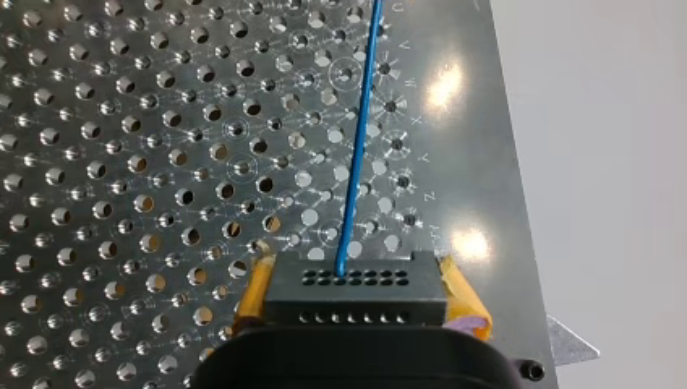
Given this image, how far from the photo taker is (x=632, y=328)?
0.898ft

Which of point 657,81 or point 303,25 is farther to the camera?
point 657,81

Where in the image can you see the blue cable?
(360, 138)

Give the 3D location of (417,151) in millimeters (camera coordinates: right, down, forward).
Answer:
(37, -30, 254)

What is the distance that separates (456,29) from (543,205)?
0.105m

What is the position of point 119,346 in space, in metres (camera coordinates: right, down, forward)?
(-0.111, 0.067, 0.239)

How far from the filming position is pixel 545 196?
268 mm

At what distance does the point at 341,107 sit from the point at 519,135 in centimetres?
9.8

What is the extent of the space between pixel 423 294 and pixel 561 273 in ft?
0.642

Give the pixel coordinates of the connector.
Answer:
[357, 284]

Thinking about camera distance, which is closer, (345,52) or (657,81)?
(345,52)

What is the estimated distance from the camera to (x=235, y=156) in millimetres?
247

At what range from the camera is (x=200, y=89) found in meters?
0.247

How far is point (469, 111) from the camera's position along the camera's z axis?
256mm

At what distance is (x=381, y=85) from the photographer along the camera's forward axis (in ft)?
0.833

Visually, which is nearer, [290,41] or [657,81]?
[290,41]

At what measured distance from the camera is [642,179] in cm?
27.3

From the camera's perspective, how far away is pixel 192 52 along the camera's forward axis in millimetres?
248

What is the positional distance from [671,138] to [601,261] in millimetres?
80
